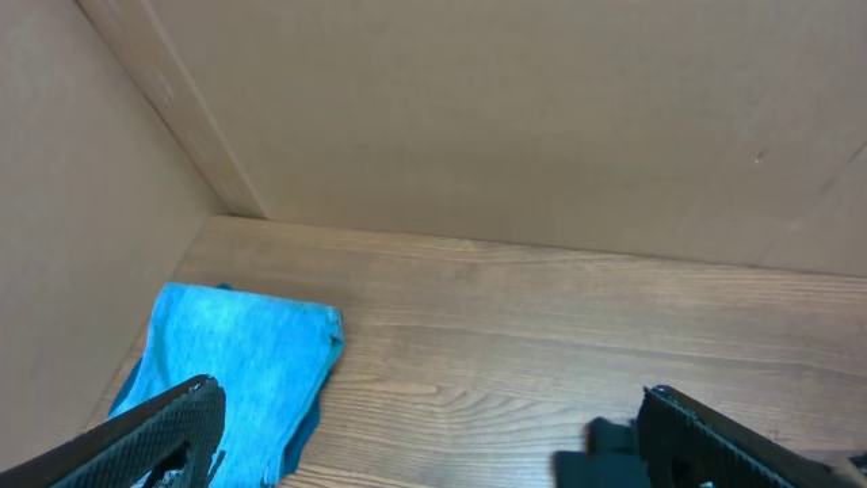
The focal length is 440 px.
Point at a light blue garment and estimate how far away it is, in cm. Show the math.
Location: (260, 340)
Endpoints: (147, 346), (306, 411)
Size in the image = √((306 − 147)² + (411 − 346)²) = 172 px
Actual size ≈ 21.6 cm
Depth = focal length × actual size / size in the image = 440 × 21.6 / 172 = 55.3 cm
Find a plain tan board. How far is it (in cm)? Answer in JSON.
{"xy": [106, 197], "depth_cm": 59.8}
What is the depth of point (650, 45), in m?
0.44
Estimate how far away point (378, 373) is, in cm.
62.4
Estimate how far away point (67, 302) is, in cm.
56.5
